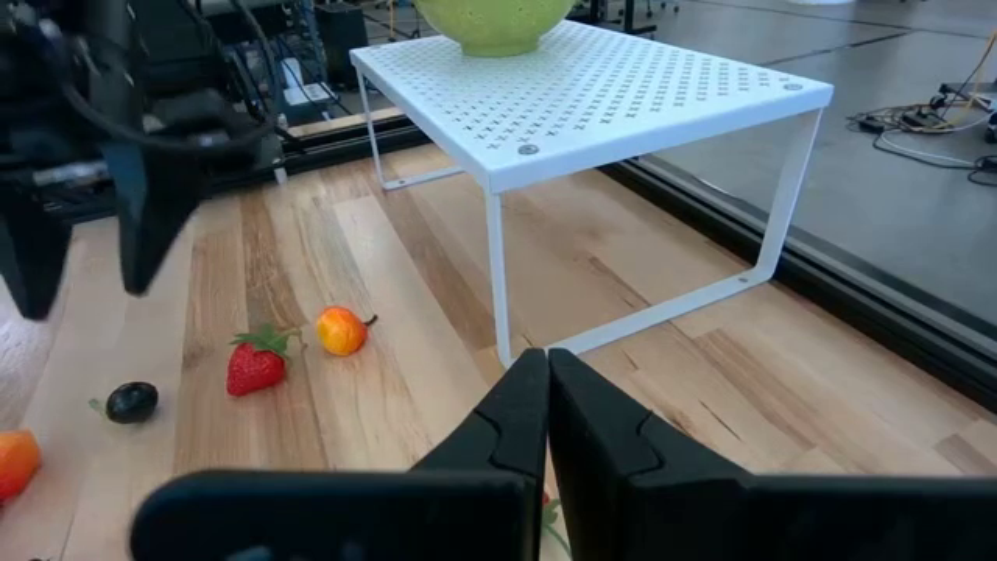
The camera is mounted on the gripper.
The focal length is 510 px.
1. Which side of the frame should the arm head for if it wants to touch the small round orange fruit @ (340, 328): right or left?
Left.
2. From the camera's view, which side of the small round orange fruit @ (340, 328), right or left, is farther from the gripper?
Left.
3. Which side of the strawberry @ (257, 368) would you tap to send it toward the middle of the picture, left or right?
Left.
